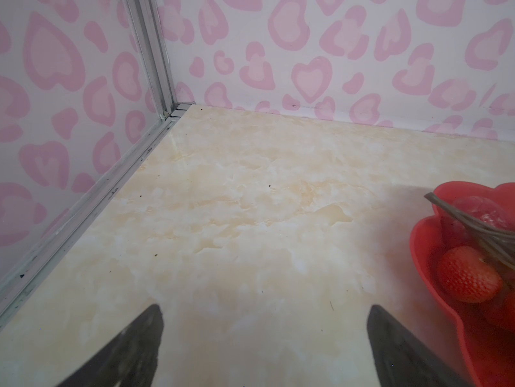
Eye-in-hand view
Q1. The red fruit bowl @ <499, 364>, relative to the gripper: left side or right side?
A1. right

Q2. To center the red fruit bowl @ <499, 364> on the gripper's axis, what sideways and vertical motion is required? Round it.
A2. 18 centimeters to the right, 9 centimeters down

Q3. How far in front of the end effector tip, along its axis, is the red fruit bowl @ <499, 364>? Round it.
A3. around 3 centimeters

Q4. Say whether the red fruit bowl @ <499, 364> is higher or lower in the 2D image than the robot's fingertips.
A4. lower

